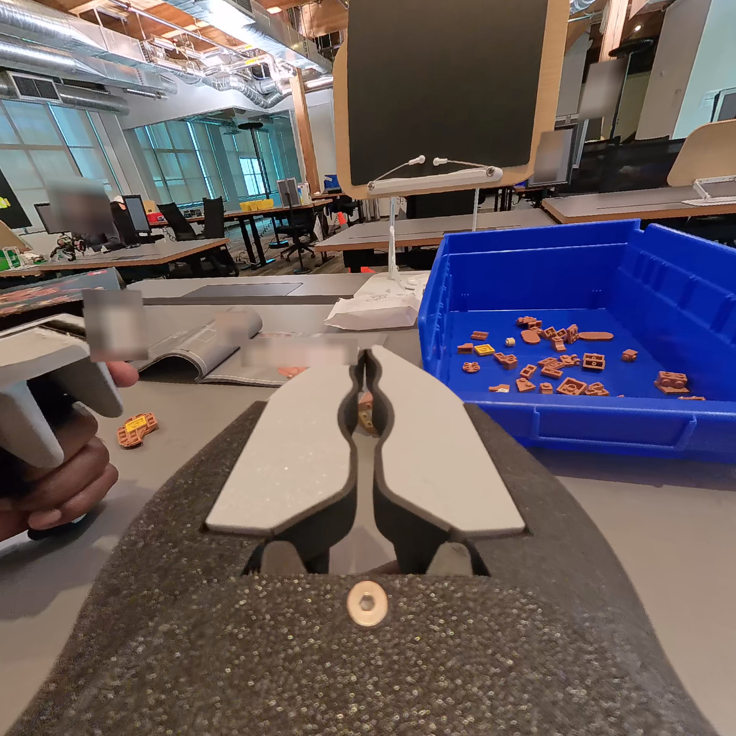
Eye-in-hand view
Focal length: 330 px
[INFO] depth of the spot at <140, 582>: 5.4 cm
[INFO] the spot at <585, 213>/the spot at <427, 540> farther from lens: The spot at <585, 213>
[INFO] range to the spot at <244, 266>: 500.9 cm
[INFO] point-to-point distance the spot at <285, 181>–the spot at <140, 582>: 450.8 cm
[INFO] estimated depth of the spot at <672, 499>: 19.1 cm
[INFO] the spot at <285, 181> vs the spot at <552, 58> farther: The spot at <285, 181>
